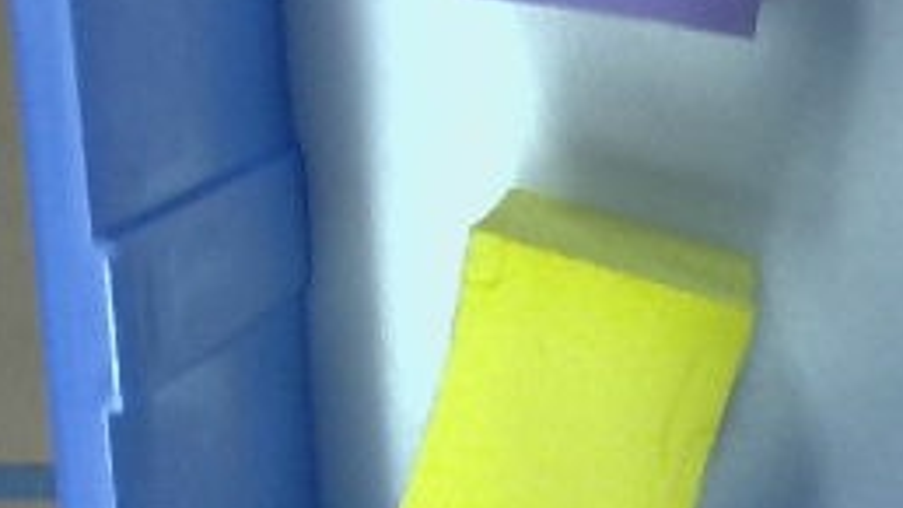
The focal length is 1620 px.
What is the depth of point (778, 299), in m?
0.379
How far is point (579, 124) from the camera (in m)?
0.379
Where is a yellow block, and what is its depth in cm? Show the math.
Pixel: (600, 338)
Endpoints: (448, 356), (714, 430)
Apparent size = sqrt((714 - 448)**2 + (430 - 356)**2) = 276 px
True size ~ 5.6 cm
Distance = focal length * true size / apparent size = 1620 * 5.6 / 276 = 32.9 cm
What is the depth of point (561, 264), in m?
0.327
